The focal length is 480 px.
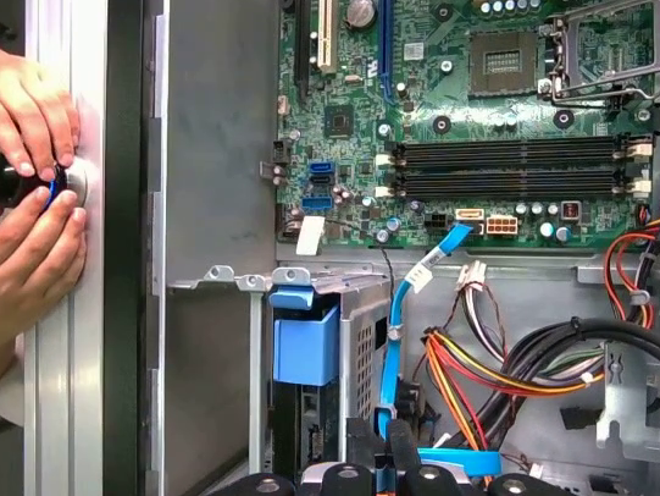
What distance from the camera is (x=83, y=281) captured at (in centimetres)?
44.3

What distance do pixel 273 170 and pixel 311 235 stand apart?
0.089 meters

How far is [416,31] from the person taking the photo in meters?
0.324

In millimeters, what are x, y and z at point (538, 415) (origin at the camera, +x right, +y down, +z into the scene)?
(138, 111, 311)

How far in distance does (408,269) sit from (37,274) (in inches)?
12.28

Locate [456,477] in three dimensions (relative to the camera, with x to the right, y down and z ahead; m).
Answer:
(0.029, 0.053, 0.109)

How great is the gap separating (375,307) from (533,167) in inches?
5.53

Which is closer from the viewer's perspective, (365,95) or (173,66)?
(173,66)

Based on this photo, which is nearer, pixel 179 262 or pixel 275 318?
pixel 275 318

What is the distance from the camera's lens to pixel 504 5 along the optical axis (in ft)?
0.992

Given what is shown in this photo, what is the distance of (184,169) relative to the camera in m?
0.268

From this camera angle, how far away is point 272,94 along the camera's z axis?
0.355 metres

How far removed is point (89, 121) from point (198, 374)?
0.287 metres

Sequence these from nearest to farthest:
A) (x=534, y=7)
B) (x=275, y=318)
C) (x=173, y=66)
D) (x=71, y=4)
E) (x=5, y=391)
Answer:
1. (x=275, y=318)
2. (x=173, y=66)
3. (x=534, y=7)
4. (x=71, y=4)
5. (x=5, y=391)

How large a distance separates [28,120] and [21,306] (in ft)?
0.516

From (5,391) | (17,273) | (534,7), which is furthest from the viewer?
(5,391)

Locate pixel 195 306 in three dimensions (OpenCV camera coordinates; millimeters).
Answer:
(-74, 32, 271)

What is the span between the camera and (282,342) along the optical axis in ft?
0.661

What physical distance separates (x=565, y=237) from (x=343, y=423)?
17.8 centimetres

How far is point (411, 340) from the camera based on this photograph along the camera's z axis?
13.09 inches

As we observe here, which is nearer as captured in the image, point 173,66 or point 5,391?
point 173,66

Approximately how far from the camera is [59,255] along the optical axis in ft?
1.364

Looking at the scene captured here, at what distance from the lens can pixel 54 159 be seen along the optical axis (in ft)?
1.394
